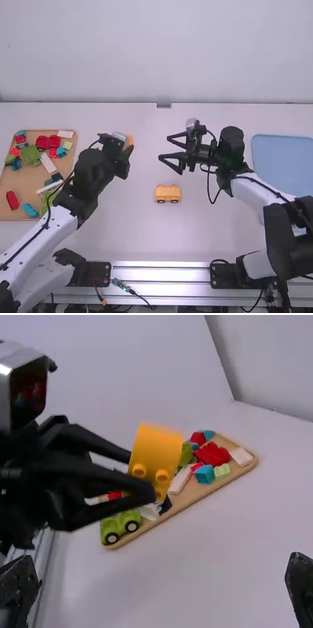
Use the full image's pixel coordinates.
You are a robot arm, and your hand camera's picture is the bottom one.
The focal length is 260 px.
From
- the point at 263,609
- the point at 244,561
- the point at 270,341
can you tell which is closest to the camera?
the point at 263,609

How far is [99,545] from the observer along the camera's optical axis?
0.56 meters

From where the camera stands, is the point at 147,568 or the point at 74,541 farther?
the point at 74,541

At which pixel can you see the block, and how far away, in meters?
(156, 454), 0.172 meters

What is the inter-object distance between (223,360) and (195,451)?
40.9 cm

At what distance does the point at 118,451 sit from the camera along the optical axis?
19.1 cm

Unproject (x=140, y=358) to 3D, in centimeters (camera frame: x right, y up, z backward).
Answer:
(-4.8, 33.9, -77.2)

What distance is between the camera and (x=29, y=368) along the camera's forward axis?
0.15 m

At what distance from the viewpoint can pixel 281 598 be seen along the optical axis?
29.8 cm

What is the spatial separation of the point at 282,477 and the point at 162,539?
250mm

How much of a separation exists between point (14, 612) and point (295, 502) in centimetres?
42.0

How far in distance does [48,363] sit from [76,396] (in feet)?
2.09

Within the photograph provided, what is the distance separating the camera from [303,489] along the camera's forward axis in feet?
1.38

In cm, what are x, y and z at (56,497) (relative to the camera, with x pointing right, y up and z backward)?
(-7.1, -1.9, -18.3)

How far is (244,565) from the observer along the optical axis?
358 mm

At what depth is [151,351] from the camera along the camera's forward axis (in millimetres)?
772

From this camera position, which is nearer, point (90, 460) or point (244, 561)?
point (90, 460)

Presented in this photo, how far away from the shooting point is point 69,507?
19.3 centimetres
